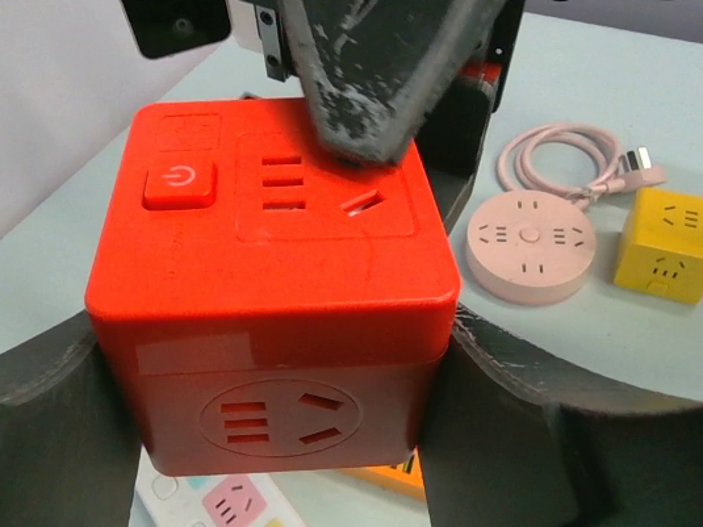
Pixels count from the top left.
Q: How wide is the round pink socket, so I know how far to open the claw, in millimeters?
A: In reality, the round pink socket is 97mm wide.
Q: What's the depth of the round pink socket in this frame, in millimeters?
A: In camera coordinates, the round pink socket has a depth of 469mm.
